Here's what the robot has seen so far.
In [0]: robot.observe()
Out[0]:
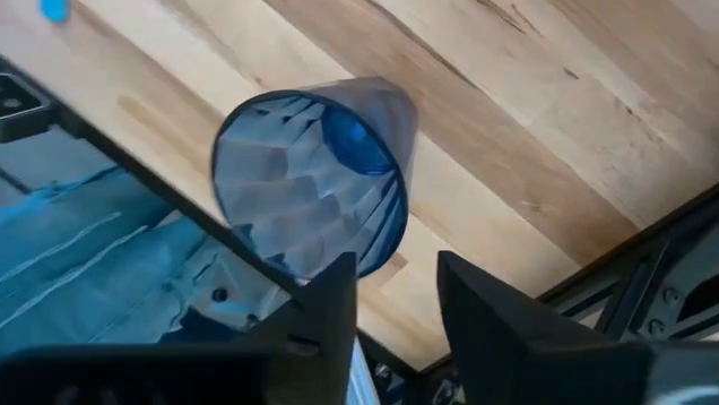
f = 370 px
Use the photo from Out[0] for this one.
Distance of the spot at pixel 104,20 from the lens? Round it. 28 cm
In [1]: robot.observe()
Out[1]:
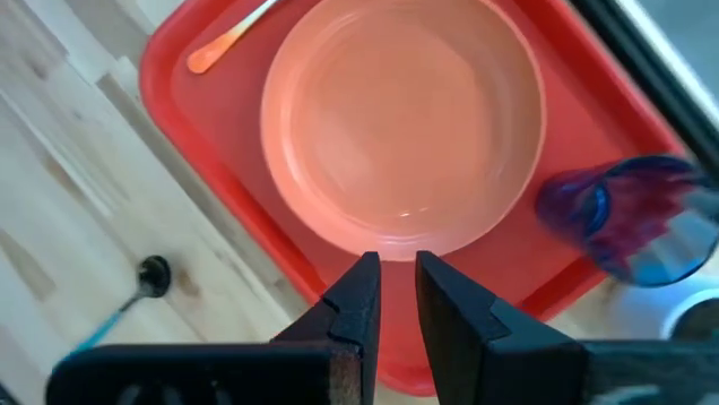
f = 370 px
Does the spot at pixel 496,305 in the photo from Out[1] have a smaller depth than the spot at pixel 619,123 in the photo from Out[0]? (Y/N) Y
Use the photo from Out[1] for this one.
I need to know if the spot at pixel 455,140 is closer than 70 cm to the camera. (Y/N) Y
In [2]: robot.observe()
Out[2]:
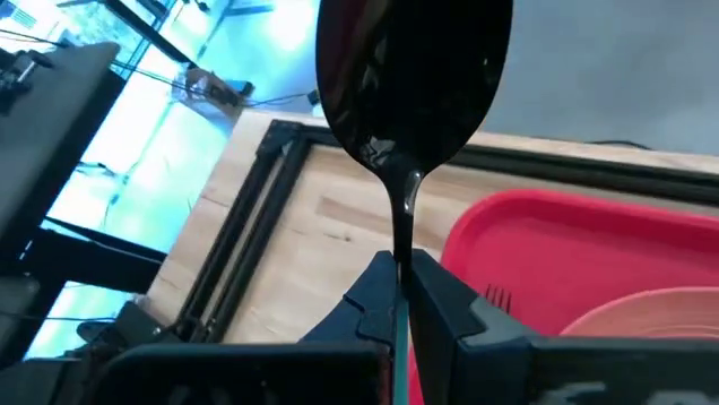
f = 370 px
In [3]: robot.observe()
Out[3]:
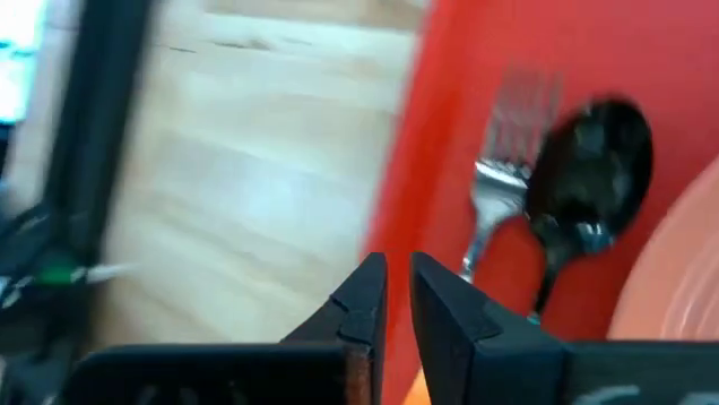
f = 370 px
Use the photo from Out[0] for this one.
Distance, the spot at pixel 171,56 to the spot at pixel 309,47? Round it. 11 cm
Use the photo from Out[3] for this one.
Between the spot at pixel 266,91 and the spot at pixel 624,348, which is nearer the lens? the spot at pixel 624,348
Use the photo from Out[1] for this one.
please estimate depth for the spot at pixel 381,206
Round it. 36 cm
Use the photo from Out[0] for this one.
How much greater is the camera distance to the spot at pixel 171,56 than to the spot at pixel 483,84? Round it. 5 cm
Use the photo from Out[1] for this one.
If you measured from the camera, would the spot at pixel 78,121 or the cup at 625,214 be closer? the cup at 625,214
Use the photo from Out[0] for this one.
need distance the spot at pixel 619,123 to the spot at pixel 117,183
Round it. 41 cm
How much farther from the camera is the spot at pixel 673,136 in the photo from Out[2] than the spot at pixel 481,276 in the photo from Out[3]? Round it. 89 cm
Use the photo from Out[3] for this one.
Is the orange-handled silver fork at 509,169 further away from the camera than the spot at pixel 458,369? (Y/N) Y
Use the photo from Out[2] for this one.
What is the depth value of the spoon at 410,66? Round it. 9 cm
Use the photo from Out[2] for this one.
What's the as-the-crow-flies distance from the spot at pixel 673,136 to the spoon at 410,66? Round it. 136 cm
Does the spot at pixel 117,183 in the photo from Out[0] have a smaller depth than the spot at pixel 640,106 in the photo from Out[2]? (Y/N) Y
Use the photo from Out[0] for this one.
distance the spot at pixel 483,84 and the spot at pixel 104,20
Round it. 28 cm
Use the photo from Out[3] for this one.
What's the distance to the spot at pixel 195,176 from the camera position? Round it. 27 cm
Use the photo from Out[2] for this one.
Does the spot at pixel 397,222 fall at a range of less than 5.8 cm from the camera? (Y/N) N
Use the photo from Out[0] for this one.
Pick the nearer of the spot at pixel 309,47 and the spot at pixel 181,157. the spot at pixel 309,47
